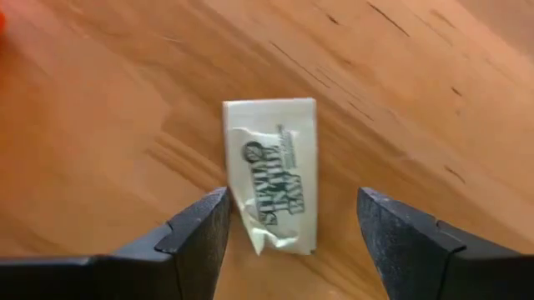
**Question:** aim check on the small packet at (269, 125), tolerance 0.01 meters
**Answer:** no

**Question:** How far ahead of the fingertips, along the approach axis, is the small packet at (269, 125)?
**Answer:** 0.3 inches

